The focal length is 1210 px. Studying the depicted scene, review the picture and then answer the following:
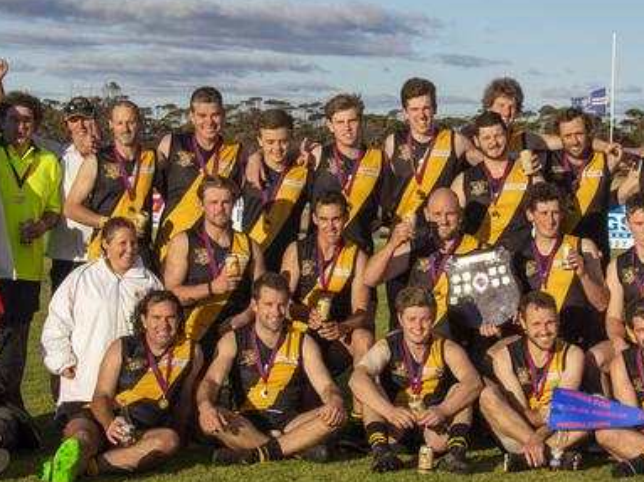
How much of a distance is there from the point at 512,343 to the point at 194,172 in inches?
93.7

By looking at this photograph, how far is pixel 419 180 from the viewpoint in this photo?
7.95m

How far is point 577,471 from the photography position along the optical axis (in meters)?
6.38

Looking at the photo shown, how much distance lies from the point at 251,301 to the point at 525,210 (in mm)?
1810

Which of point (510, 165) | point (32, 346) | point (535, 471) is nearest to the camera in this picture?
point (535, 471)

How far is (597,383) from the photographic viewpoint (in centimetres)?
690

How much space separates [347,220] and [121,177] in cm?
147

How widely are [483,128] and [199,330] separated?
2.18 m

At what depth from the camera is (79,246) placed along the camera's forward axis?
810 centimetres

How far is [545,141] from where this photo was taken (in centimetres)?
829

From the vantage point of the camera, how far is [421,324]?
265 inches

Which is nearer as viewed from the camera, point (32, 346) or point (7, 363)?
point (7, 363)

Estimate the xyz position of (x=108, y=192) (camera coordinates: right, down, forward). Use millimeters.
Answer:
(-1359, -311, 7783)

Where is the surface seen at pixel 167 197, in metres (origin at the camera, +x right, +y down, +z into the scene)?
(-1.01, -0.29, 7.96)

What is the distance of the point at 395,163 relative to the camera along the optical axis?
26.3 feet

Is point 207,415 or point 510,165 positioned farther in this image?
point 510,165

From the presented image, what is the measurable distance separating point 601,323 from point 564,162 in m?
1.18

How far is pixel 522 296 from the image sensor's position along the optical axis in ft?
23.7

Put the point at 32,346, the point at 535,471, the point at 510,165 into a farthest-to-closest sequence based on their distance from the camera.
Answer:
the point at 32,346, the point at 510,165, the point at 535,471

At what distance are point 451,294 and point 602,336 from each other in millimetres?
987

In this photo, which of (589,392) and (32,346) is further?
(32,346)

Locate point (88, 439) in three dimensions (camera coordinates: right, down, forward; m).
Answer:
(-1.19, 1.01, 6.24)

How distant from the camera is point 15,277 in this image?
7599 mm
